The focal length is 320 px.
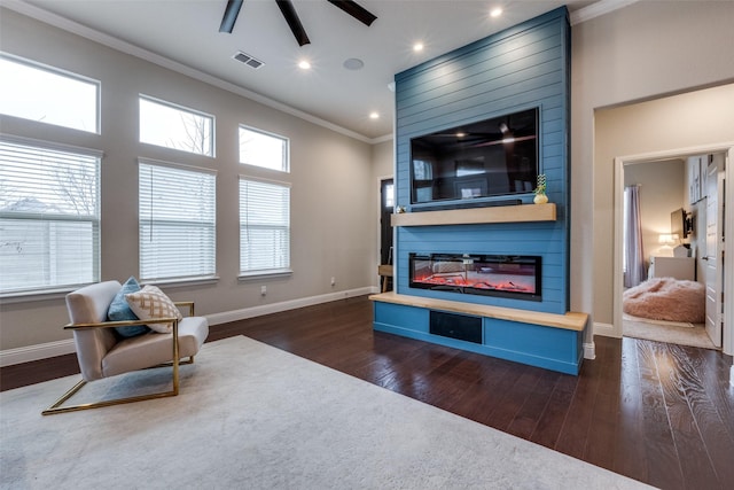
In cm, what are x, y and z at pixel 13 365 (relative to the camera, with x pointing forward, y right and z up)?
(294, -329, -112)

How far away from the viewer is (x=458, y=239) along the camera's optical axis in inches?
145

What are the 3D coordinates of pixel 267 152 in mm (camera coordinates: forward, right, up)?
(5086, -1596, 1494)

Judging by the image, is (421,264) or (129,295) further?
(421,264)

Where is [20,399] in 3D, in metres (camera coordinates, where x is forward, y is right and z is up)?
(2.30, -2.53, -1.13)

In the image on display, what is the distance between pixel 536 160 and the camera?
10.2ft

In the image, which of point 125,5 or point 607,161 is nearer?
point 125,5

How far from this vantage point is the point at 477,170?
11.5ft

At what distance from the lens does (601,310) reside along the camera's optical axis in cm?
376

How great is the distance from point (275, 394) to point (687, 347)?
13.8 ft

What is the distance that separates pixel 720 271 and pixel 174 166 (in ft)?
20.5

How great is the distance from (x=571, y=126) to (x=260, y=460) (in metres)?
3.74

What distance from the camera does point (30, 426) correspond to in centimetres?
198

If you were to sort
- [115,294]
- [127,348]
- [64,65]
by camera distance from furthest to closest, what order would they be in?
[64,65] → [115,294] → [127,348]

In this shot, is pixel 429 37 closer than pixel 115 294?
No

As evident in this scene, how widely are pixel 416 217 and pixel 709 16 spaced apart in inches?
114

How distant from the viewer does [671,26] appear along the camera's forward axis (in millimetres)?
2670

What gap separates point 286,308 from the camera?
5246 millimetres

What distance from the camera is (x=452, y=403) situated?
2.25 m

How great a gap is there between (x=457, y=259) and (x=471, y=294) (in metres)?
0.43

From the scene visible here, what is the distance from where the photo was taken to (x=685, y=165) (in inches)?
266

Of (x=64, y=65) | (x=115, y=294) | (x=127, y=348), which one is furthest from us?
(x=64, y=65)

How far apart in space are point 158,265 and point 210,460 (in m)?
2.93
